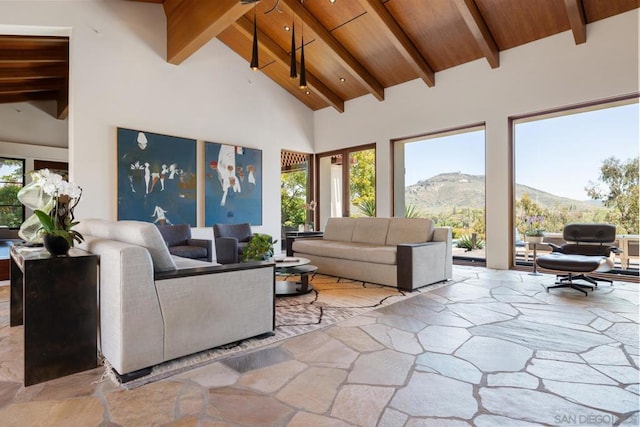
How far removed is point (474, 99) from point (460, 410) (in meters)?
5.46

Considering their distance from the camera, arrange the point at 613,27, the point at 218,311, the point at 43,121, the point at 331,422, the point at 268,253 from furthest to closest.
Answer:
the point at 43,121, the point at 613,27, the point at 268,253, the point at 218,311, the point at 331,422

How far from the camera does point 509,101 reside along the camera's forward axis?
214 inches

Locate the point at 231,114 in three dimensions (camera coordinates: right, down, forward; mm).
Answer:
(-1750, -1958, 6758)

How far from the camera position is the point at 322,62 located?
22.0 ft

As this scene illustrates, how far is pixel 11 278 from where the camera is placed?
287 centimetres

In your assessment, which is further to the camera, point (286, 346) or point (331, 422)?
point (286, 346)

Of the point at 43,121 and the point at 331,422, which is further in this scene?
the point at 43,121

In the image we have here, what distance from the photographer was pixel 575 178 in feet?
17.3

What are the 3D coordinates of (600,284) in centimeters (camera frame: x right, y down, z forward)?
(365, 92, 445)

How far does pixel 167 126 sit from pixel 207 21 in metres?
1.94

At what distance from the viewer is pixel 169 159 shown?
5.80 m

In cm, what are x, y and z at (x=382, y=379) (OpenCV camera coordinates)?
(36, 94, 194)

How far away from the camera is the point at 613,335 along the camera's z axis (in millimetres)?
2605

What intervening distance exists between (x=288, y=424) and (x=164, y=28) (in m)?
6.36

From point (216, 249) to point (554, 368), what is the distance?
4386 mm

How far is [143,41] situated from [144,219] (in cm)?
288

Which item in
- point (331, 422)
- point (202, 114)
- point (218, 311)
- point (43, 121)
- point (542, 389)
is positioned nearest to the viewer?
point (331, 422)

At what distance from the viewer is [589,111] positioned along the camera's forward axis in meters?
5.08

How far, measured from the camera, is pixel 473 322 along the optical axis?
295 cm

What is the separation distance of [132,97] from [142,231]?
433cm

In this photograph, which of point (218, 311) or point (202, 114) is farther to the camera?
point (202, 114)

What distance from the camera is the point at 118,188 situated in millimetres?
5238
